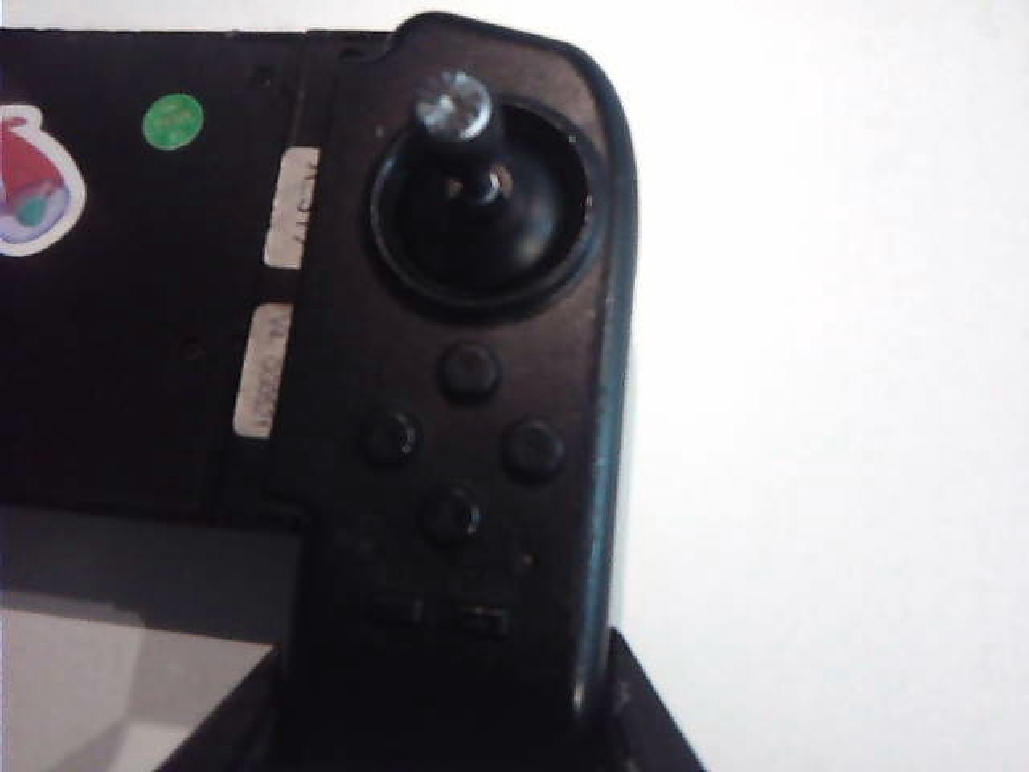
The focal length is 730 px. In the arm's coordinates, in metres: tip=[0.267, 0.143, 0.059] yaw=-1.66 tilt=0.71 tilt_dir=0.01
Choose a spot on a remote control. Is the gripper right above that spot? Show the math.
Remote control: pixel (315, 269)
Where the gripper would land: (455, 668)
Offset right in the image ~ -0.022 m
Offset up in the image ~ 0.053 m
Image right, in the arm's axes = (cos(yaw), sin(yaw)) = (cos(-1.66), sin(-1.66)) = (-0.089, -0.996)
Image up, in the arm's axes = (-sin(yaw), cos(yaw)) = (0.996, -0.089)
Move = offset right * image right + offset up * image up = -0.022 * (-0.089, -0.996) + 0.053 * (0.996, -0.089) = (0.055, 0.017) m
Target = tip + move = (0.267, 0.143) + (0.055, 0.017) = (0.322, 0.160) m
Length of the move = sqrt(0.055**2 + 0.017**2) = 0.058 m
Lined up (within 0.02 m)? 0.058 >= 0.02, so no
